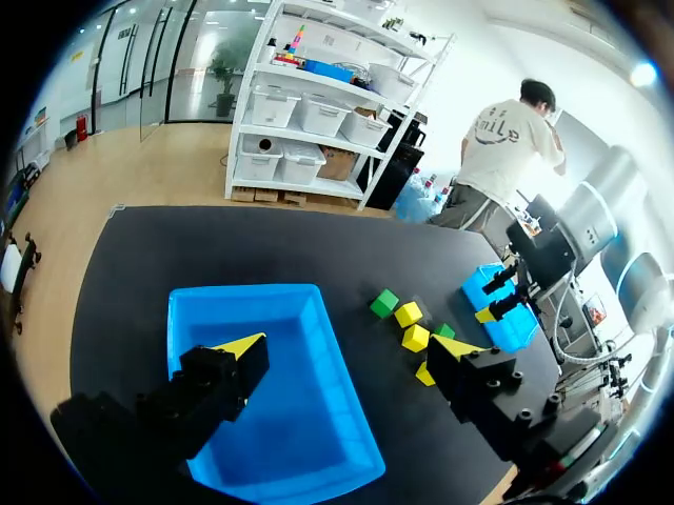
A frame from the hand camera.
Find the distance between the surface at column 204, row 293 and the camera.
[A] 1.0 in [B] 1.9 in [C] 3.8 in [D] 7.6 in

[D]

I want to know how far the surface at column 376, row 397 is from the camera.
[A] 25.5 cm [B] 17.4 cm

[A]

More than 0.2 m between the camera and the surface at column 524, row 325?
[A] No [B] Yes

[B]

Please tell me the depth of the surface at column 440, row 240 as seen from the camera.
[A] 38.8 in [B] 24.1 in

[B]

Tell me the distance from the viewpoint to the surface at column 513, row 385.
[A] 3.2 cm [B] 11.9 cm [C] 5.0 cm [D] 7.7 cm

[C]

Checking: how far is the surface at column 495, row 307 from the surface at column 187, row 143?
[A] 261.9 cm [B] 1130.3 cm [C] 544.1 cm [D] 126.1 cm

[A]

